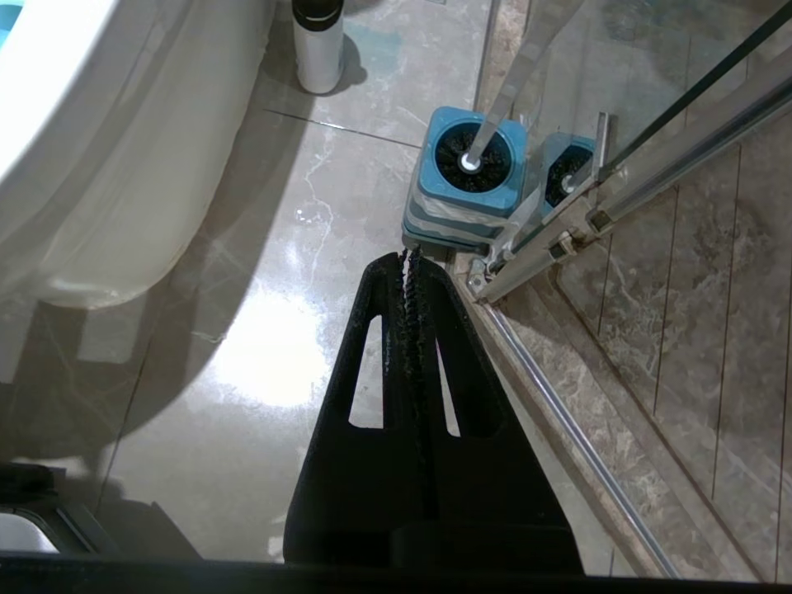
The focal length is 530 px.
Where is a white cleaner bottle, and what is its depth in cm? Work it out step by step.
Location: (324, 30)
Edges: (295, 47), (342, 47)
Span in the image = 342 - 295 = 47 px
Physical span ≈ 5.7 cm
Distance = focal length × physical span / span in the image = 530 × 5.7 / 47 = 64.3 cm
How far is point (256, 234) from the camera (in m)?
0.684
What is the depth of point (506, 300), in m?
0.622
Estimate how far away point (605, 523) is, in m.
0.613
